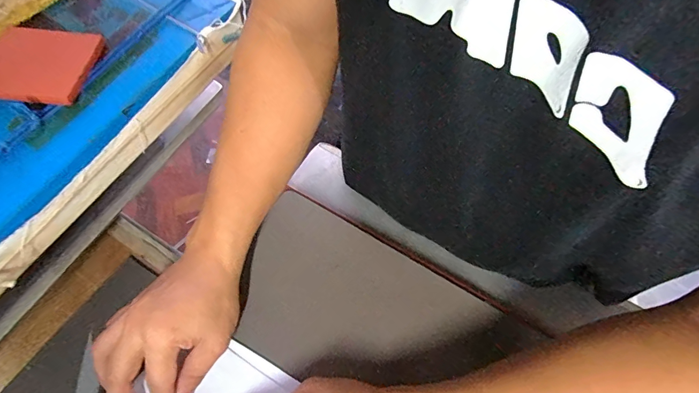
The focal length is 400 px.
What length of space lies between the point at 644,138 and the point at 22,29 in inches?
17.98

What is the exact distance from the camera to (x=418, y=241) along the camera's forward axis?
413 mm

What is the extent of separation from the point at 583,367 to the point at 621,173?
5.42 inches

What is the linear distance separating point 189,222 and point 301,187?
104.7cm

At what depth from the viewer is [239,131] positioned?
324 mm

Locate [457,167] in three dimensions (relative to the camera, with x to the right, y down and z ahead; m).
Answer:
(0.072, -0.019, 0.281)

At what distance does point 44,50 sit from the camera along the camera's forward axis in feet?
1.03

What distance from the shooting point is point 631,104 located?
0.592 feet

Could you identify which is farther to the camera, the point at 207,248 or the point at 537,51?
the point at 207,248

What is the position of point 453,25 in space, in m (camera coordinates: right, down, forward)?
(0.049, -0.083, 0.203)

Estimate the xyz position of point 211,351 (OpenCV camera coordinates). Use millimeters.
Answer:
(-112, 125, 304)

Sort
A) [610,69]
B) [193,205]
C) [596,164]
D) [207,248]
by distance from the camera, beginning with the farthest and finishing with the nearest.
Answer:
[193,205] → [207,248] → [596,164] → [610,69]

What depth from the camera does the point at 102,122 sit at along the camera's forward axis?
299 mm

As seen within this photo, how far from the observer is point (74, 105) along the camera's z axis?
0.996 feet

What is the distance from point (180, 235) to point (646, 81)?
1384 millimetres

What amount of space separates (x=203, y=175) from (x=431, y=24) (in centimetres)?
137.2

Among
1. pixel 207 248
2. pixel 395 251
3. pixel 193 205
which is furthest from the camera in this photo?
pixel 193 205

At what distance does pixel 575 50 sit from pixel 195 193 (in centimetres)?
141.3

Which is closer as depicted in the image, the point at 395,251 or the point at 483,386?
the point at 483,386

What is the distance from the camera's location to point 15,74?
300 mm

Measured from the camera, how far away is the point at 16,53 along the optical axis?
314mm

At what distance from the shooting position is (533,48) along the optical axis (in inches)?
7.82

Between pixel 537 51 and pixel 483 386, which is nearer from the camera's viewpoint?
pixel 537 51
